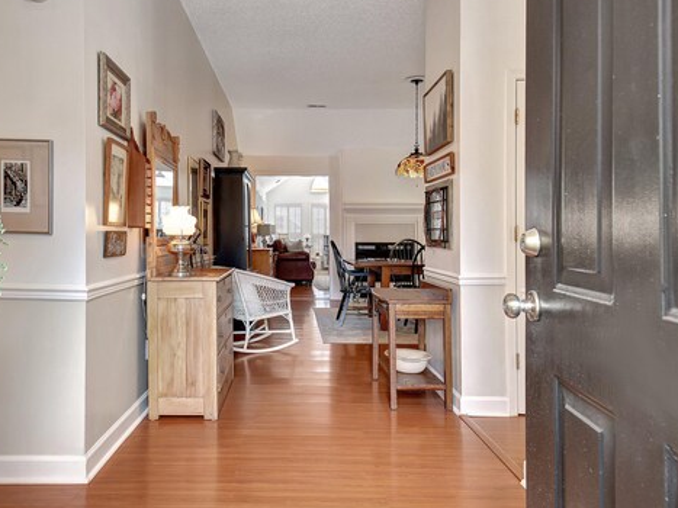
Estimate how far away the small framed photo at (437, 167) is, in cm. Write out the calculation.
Endpoints: (423, 174), (455, 162)
Real span ≈ 24.4 cm
Span in pixels = √((455 - 423)² + (174 - 162)²) = 34 px
Focal length ≈ 500 px
Distance = focal length × real span / span in pixels = 500 × 24.4 / 34 = 358.8 cm
